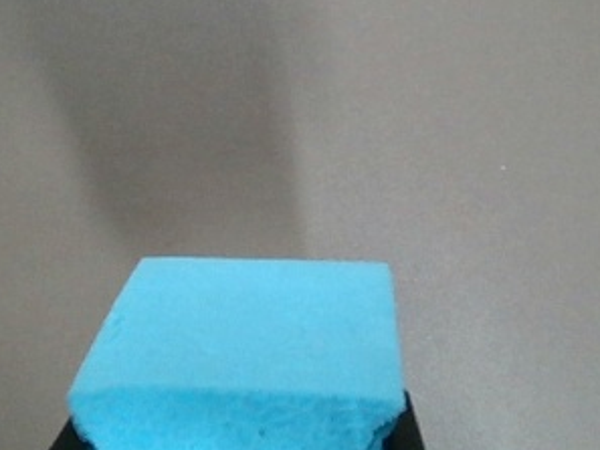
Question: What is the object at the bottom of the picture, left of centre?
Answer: It is a light blue block that looks like foam or sponge.

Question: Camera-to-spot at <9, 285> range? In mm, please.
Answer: 279 millimeters

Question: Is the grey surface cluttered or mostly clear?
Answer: It is mostly clear.

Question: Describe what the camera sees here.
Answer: A light blue block with a slightly rough, foam-like look sits at the bottom of the view, with dark gripper parts just visible at its lower corners. Behind it is a plain grey-brown surface with a soft shadow toward the upper left. The rest of the surface is almost bare, apart from a tiny pale speck on the right.

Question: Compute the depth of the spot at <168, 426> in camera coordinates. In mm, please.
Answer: 134 millimeters

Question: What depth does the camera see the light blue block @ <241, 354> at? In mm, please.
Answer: 144 millimeters

